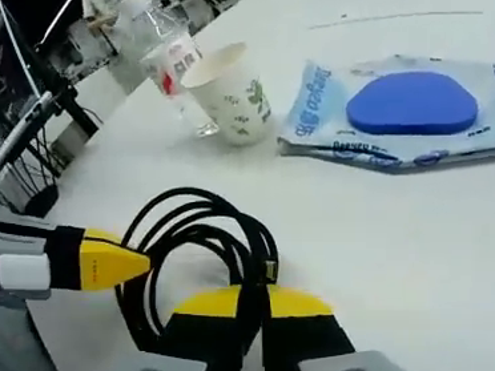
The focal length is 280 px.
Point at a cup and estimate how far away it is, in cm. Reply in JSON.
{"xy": [225, 85], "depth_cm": 21.9}
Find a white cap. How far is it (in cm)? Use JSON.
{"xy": [139, 3], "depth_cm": 22.6}
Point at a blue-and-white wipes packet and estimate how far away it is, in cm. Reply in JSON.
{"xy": [316, 129], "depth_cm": 22.8}
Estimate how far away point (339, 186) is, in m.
0.189
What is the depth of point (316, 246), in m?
0.166
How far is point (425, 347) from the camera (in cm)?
9.5
